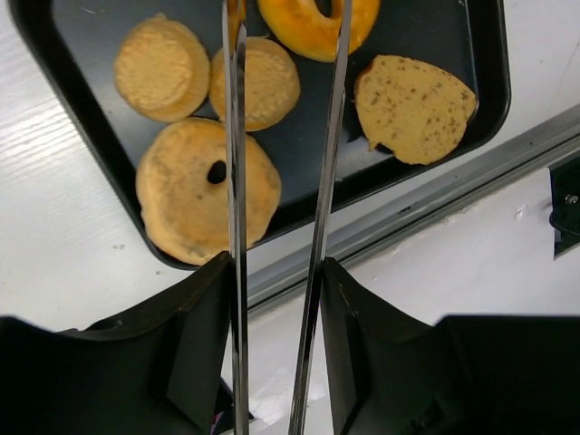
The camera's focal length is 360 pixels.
Prompt: to reach the bun @ (266, 82) do the jaws go right? True or false?
Response: False

Prompt: How far is the bagel @ (187, 194) from the end of the gripper fingers? No need to be exact.
Response: 13 cm from the fingertips.

Prompt: How far does the arm still need to advance before the fingertips are even with the bun @ (266, 82)? No need to be exact.
Response: Around 15 cm forward.

